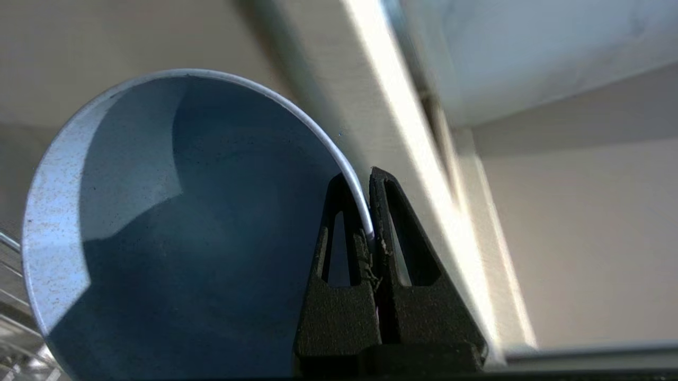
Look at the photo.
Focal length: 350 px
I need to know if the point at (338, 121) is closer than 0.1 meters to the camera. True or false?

false

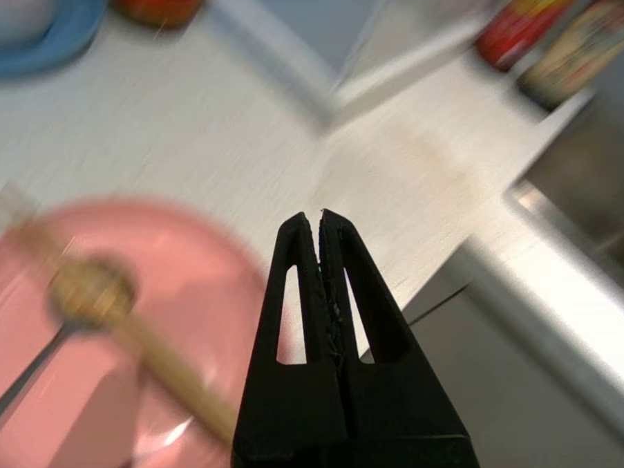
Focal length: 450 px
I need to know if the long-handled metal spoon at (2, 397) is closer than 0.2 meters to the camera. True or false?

false

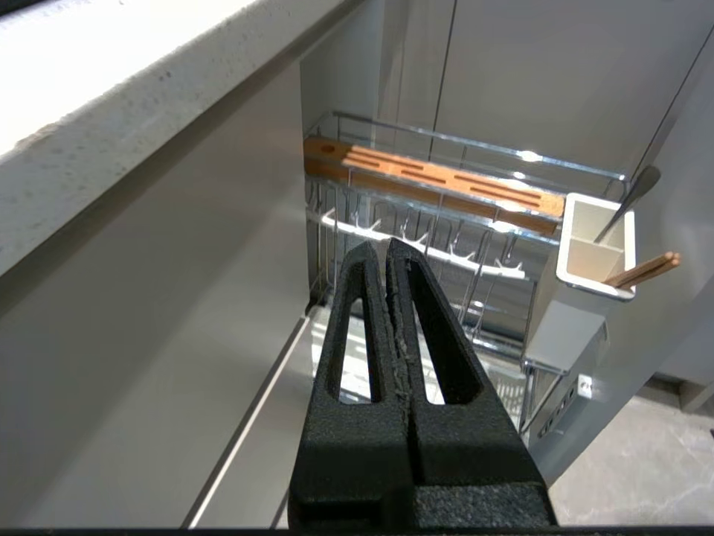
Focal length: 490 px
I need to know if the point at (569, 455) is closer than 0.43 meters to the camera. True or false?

false

